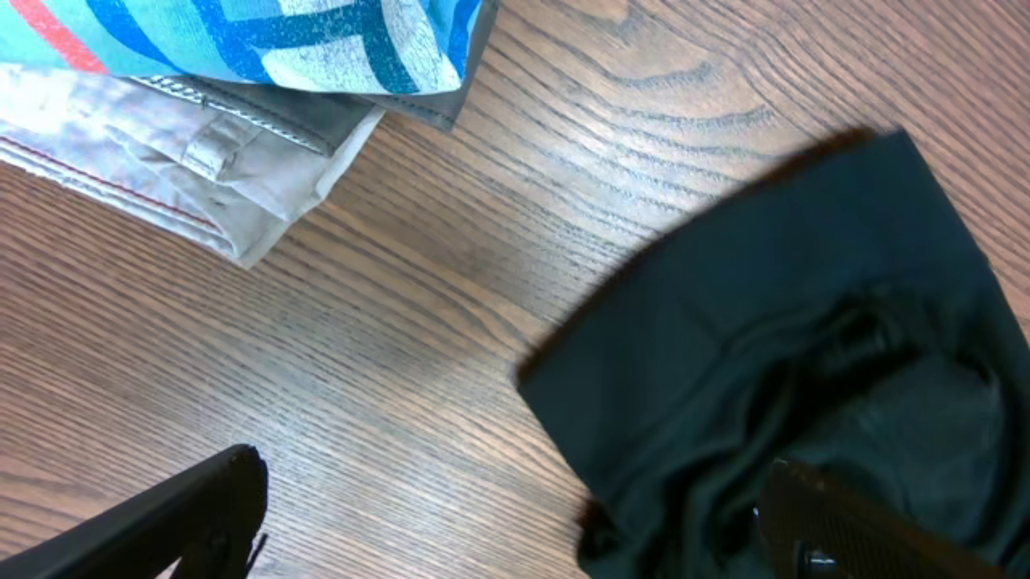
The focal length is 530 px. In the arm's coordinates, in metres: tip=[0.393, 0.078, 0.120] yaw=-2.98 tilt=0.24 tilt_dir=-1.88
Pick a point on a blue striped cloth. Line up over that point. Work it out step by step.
Blue striped cloth: pixel (377, 47)
Going straight down, the gripper lands at: (481, 299)
Gap right in the image ≈ -0.026 m
Gap up in the image ≈ 0.080 m
Image right, in the arm's axes = (cos(yaw), sin(yaw)) = (cos(-2.98), sin(-2.98)) = (-0.987, -0.161)
Image up, in the arm's axes = (-sin(yaw), cos(yaw)) = (0.161, -0.987)
Move = gap right × image right + gap up × image up = -0.026 × (-0.987, -0.161) + 0.080 × (0.161, -0.987) = (0.039, -0.075) m
Target = tip + move = (0.393, 0.078) + (0.039, -0.075) = (0.432, 0.003) m
Length of the move = √(0.039² + (-0.075)²) = 0.085 m
Lined up already (within 0.02 m)? 0.085 ≥ 0.02, so no
